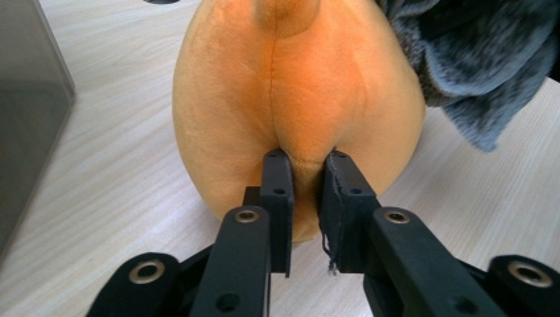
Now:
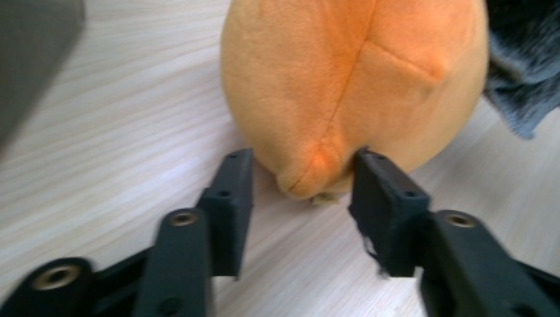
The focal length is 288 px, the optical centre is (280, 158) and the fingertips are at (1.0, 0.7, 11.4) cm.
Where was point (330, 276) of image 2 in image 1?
[312, 304]
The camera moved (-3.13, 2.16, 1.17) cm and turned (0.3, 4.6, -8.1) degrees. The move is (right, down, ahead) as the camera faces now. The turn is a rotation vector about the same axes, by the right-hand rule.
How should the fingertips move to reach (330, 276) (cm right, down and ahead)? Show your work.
Same point in image 1: (312, 304)
Lens distortion: small
With the camera's turn undone = (312, 304) rotated by (-0.3, -4.6, 8.1) degrees = (268, 307)
Parallax in x = 268 - 330 = -62 px
Pixels from centre = 268 - 280 = -12 px
Depth = (focal length * move right - pixels from centre * move ahead) / parallax = (288 * (-3.13) - (-12) * 1.17) / (-62) = (-901.44 - (-14.04)) / (-62) = -887.4 / (-62) = 14.3 cm
Right of the camera = (x - centre x) * depth / focal length = (330 - 280) * 14.3 / 288 = 2.5 cm
Down from the camera = (y - centre y) * depth / focal length = (276 - 158) * 14.3 / 288 = 5.9 cm
From the fingertips = (right, down, depth) - fingertips = (2.5, 5.9, 14.3) - (1.0, 0.7, 11.4) = (1.5, 5.2, 2.9) cm
Would closing now pinch that exact spot? no
